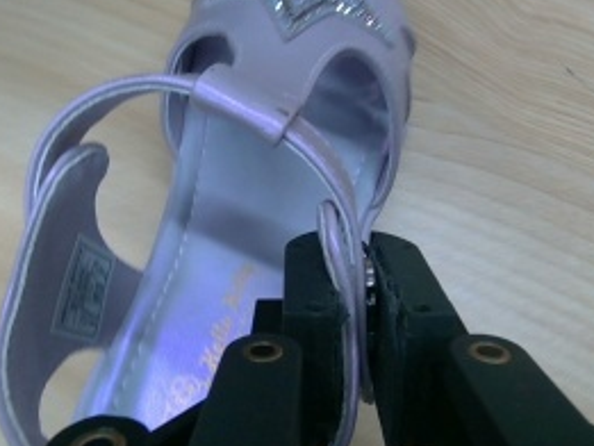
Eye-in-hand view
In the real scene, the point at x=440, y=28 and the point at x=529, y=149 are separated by 5.3 cm, point to point.
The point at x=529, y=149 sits 16.9 cm from the camera.
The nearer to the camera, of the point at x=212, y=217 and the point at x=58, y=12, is the point at x=212, y=217.
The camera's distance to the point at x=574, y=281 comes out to 15.9 cm.
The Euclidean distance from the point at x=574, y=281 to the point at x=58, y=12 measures 19.9 cm.
